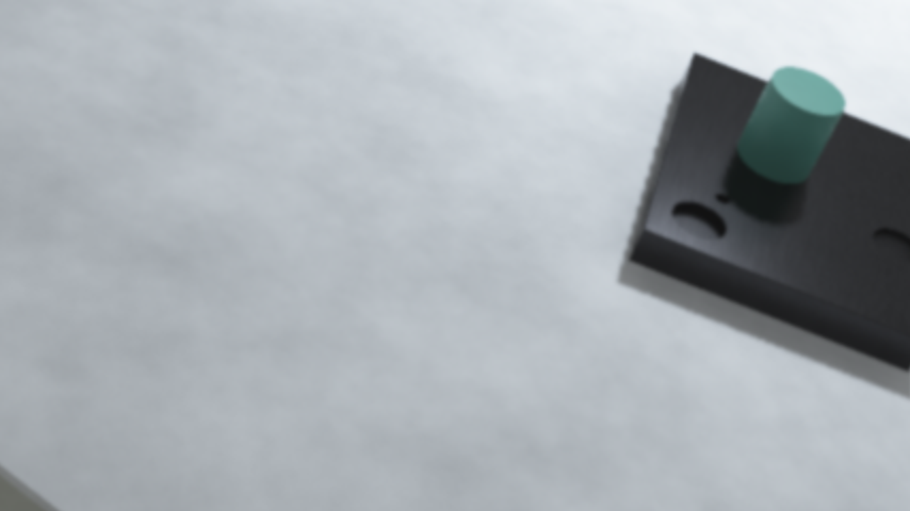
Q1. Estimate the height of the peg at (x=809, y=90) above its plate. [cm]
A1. 4

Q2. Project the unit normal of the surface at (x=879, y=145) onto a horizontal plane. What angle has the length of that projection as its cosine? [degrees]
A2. 90

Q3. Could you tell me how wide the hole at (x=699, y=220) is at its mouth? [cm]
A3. 3

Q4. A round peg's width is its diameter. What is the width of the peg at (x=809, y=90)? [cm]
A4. 4

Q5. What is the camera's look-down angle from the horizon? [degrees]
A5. 38

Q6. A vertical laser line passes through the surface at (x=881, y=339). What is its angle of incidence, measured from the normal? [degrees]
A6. 89

